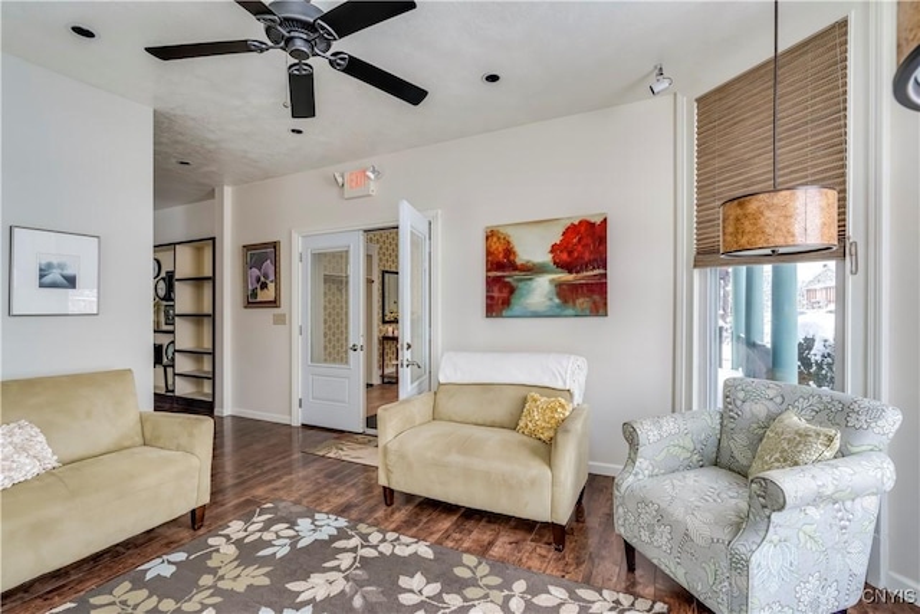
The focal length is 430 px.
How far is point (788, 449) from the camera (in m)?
1.720
